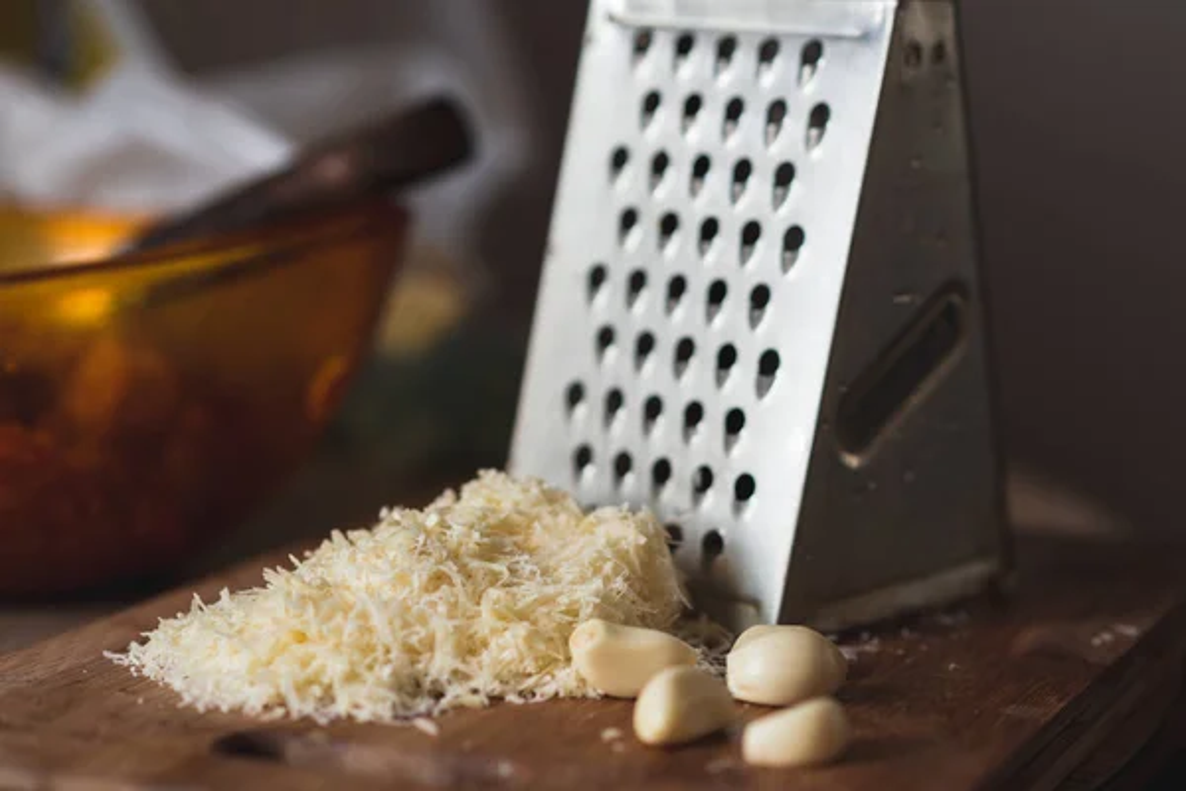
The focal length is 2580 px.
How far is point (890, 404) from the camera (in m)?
0.542
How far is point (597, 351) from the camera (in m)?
0.570
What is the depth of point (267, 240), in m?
0.595
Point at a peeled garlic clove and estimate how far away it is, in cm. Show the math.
Location: (623, 655)
Edge pixels: (570, 651), (694, 657)
Span in the image = sqrt((694 - 570)^2 + (657 - 651)^2) = 124 px
Real span: about 2.3 cm
Distance = focal length * real span / span in the image = 2580 * 2.3 / 124 = 47.9 cm
